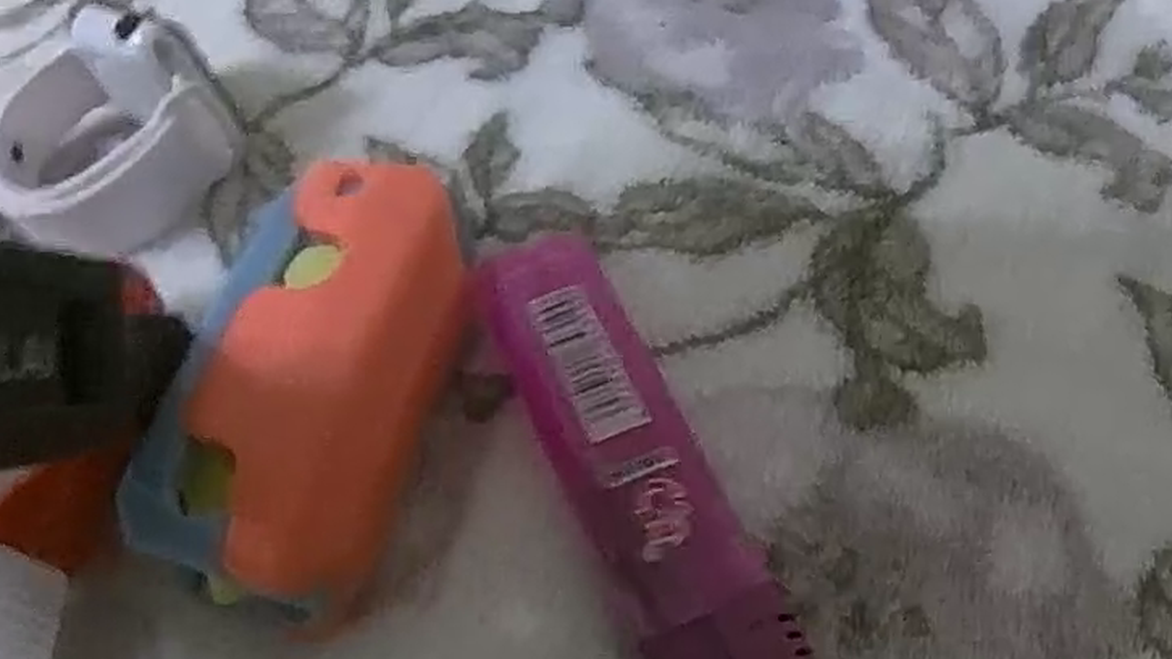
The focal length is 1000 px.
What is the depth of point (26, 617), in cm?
12.2
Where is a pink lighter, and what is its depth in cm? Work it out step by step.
Position in the image: (714, 625)
Endpoints: (576, 514), (702, 451)
Size in the image = √((702 − 576)² + (514 − 451)²) = 141 px
Actual size ≈ 1.9 cm
Distance from the camera = focal length × actual size ÷ size in the image = 1000 × 1.9 ÷ 141 = 13.5 cm
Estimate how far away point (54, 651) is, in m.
0.129
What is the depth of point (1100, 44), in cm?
19.0
